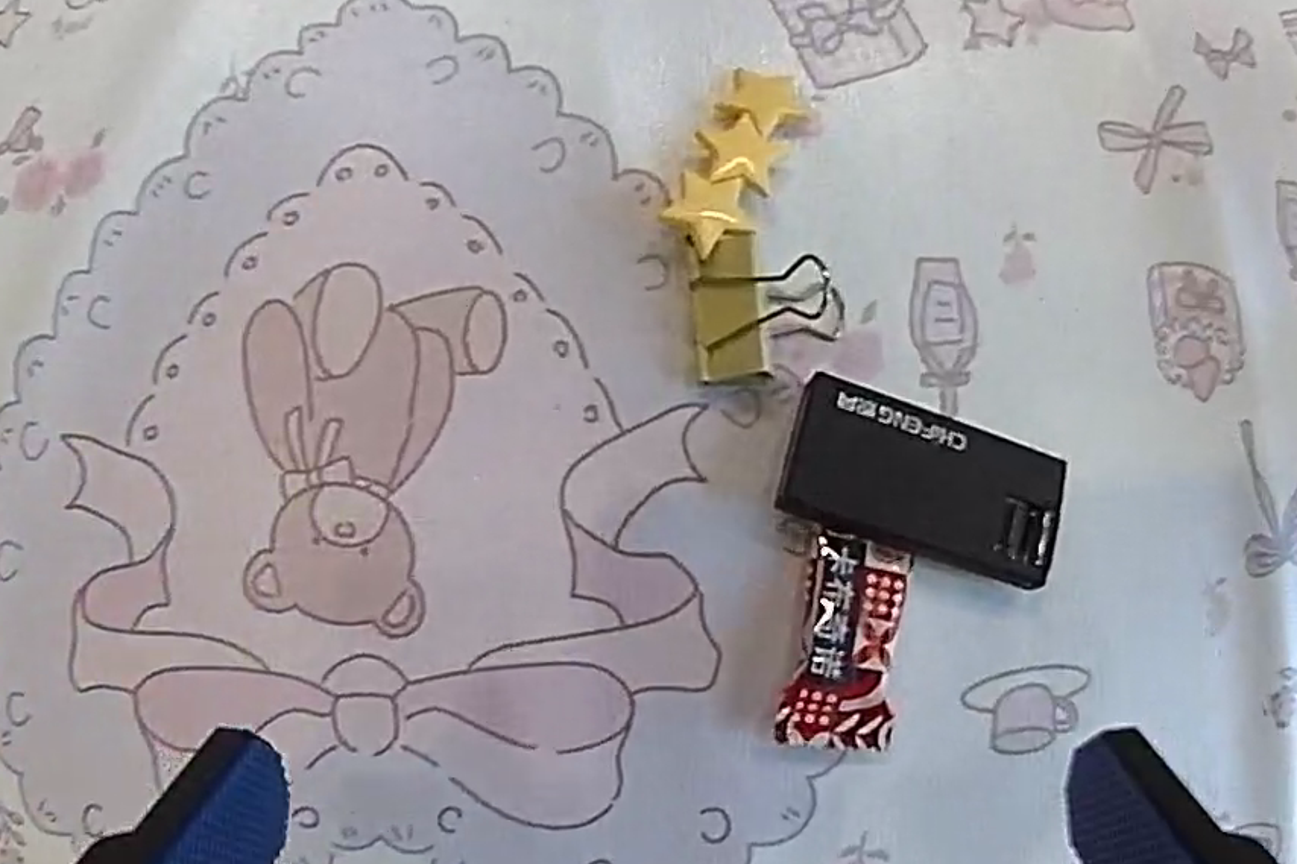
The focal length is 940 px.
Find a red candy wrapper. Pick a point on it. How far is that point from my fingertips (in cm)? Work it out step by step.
Where the fingertips would meet: pixel (675, 707), depth ≈ 13.1 cm
Red candy wrapper: pixel (837, 703), depth ≈ 20.4 cm
Ahead = object depth − fingertip depth = 20.4 − 13.1 = 7.3 cm
Right of the fingertips ≈ 3.6 cm
Down from the fingertips ≈ 1.9 cm
Distance = √(ahead² + right² + down²) = √(7.3² + 3.6² + 1.9²) = 8.4 cm
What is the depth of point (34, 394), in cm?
20.2
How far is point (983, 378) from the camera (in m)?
0.22
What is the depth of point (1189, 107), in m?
0.23
